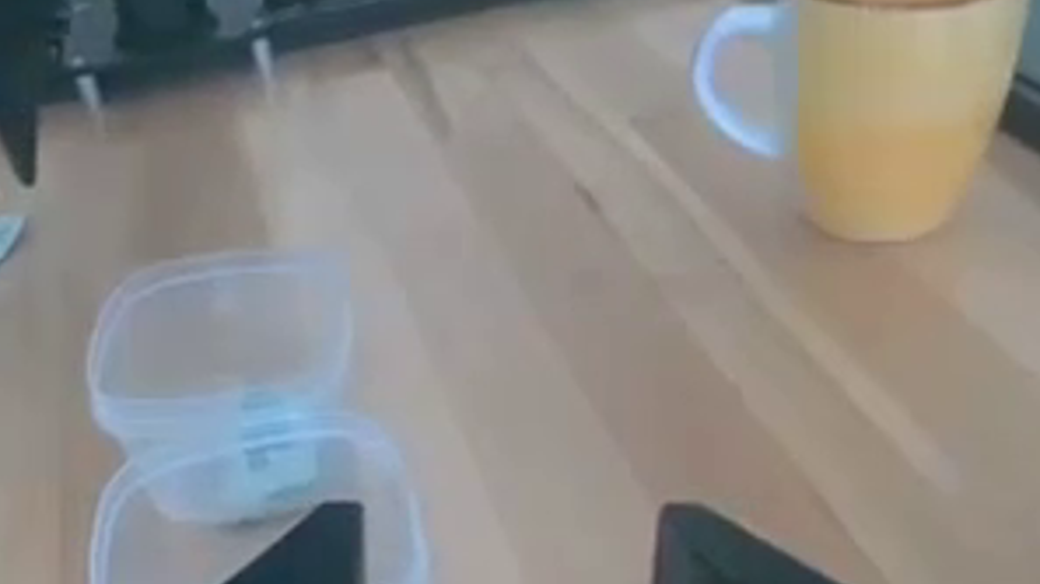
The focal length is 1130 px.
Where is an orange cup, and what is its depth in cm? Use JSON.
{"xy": [891, 22], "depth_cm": 39.8}
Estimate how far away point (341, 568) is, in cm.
8.7
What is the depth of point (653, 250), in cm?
48.5
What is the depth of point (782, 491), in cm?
35.8
